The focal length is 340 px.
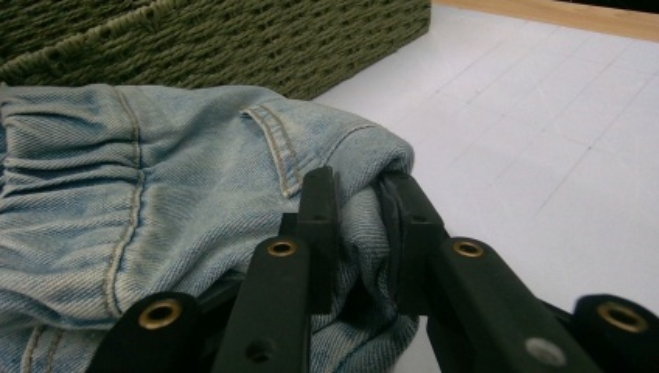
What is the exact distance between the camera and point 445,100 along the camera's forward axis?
278mm

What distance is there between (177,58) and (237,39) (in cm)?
4.4

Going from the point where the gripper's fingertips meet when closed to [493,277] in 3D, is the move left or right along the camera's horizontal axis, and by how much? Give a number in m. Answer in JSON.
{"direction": "right", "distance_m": 0.022}

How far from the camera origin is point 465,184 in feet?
0.713

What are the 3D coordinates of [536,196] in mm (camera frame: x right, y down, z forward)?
(125, 6, 202)

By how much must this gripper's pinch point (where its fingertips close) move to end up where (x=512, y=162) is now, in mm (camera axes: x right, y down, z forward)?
(112, -22, 110)

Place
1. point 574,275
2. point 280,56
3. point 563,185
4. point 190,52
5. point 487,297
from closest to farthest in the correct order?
point 487,297 → point 574,275 → point 563,185 → point 190,52 → point 280,56

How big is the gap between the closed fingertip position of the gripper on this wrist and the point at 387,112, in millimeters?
187

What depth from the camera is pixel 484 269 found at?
65 mm

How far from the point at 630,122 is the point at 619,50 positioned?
97 millimetres

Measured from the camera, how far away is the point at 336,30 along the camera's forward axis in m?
0.291

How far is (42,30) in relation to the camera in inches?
7.08

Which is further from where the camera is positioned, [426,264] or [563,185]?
[563,185]

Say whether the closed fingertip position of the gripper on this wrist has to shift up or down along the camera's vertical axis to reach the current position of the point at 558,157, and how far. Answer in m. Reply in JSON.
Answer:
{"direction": "up", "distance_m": 0.025}

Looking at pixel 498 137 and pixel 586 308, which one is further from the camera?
pixel 498 137

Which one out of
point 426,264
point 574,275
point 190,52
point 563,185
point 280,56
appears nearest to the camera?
point 426,264

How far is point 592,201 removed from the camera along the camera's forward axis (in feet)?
0.633

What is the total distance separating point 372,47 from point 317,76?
0.067 metres

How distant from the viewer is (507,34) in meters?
0.329

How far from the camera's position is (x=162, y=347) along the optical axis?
51 mm

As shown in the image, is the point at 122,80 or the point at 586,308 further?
the point at 122,80

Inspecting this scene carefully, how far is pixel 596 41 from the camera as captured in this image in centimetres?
29.6

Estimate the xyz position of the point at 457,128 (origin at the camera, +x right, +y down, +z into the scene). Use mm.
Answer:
(97, -44, 254)

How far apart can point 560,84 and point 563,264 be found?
6.51 inches

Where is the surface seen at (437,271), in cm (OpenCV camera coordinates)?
(2.3, 1.8, 7.0)

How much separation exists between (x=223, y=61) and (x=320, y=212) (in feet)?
0.667
